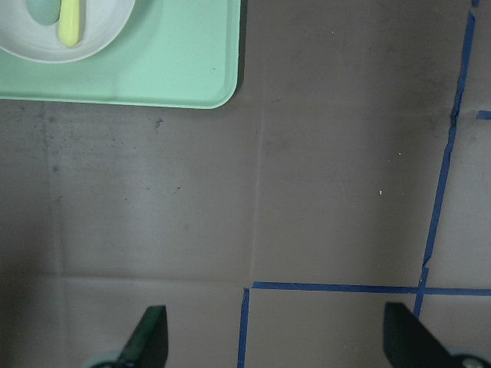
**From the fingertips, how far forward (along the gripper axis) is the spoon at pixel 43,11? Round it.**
about 10 in

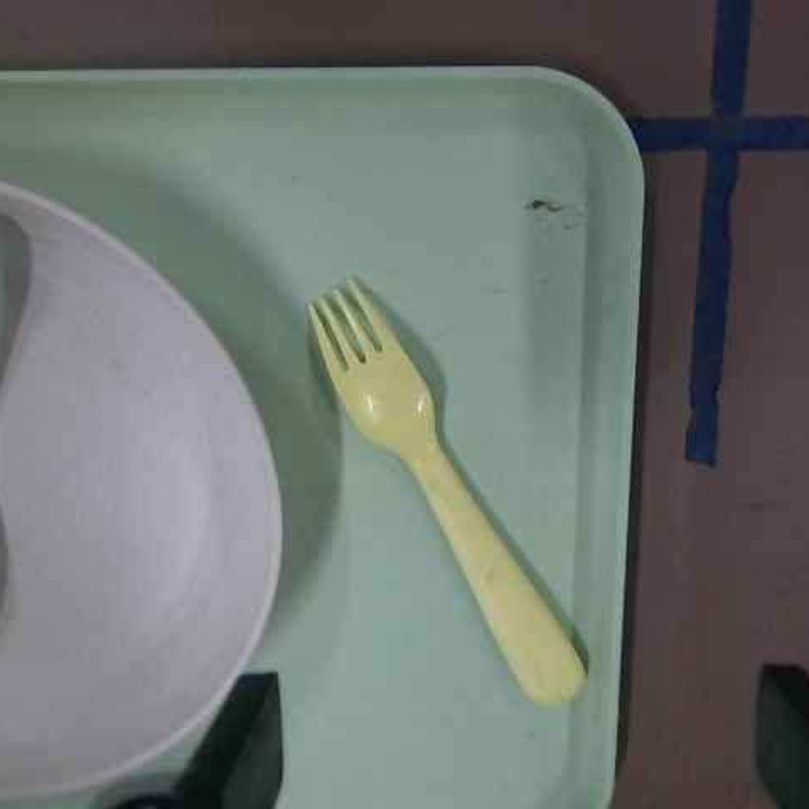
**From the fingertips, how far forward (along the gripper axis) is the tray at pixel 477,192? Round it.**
about 3 in

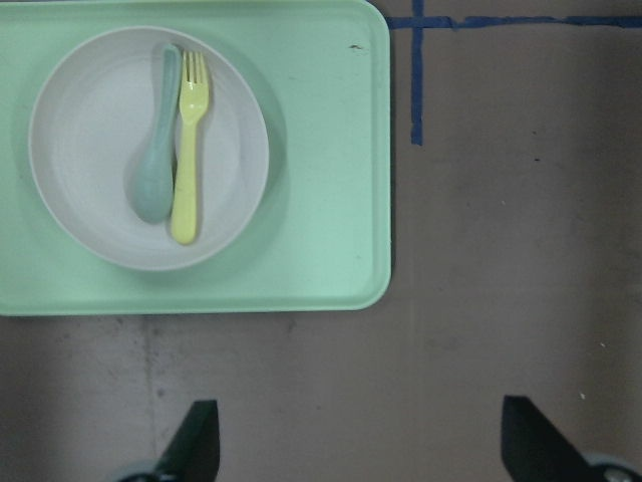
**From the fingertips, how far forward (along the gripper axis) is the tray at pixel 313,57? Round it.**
about 10 in

